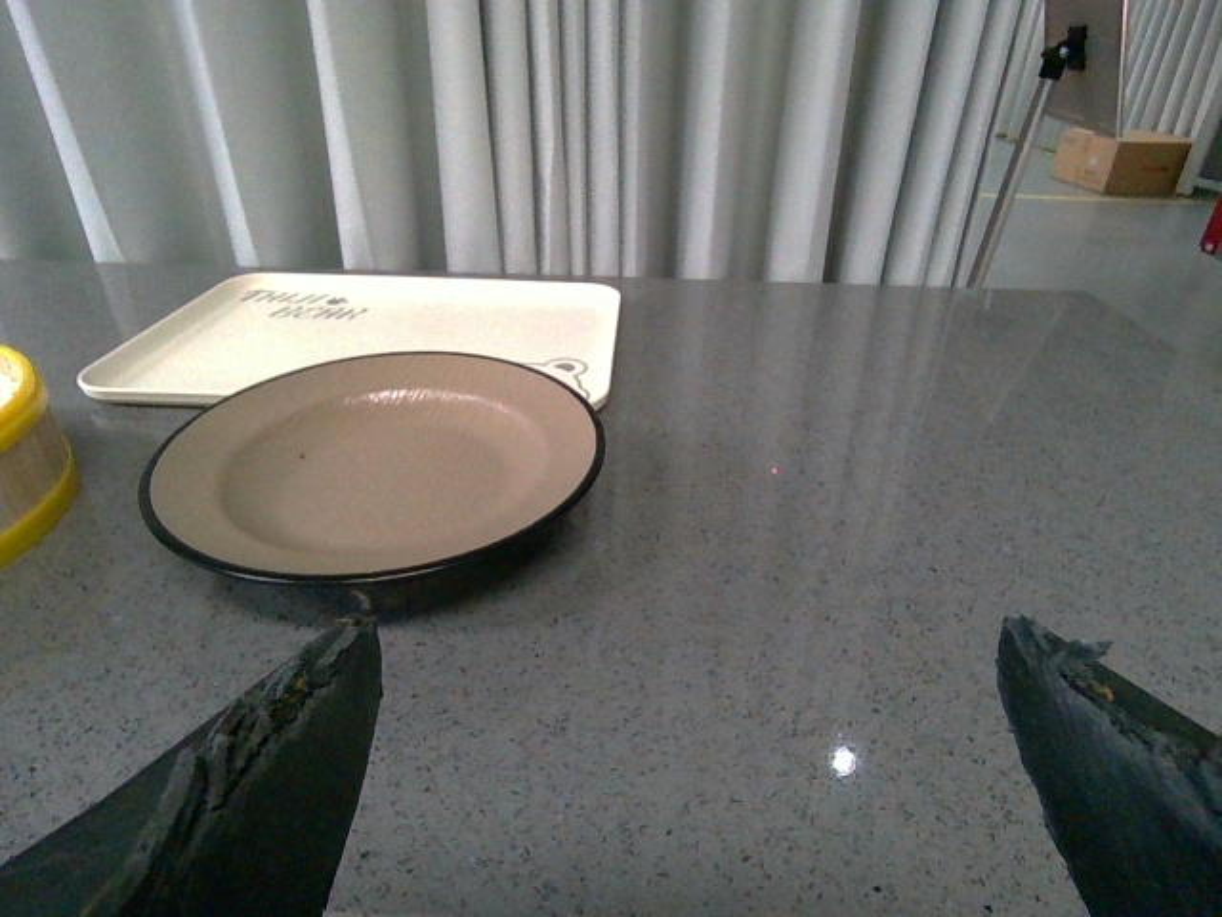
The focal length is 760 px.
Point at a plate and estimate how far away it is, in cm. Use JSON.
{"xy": [388, 467], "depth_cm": 42.2}
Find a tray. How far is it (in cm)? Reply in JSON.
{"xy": [260, 325], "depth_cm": 66.1}
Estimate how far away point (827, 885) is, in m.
0.242
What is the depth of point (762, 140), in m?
0.761
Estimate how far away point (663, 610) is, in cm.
35.6
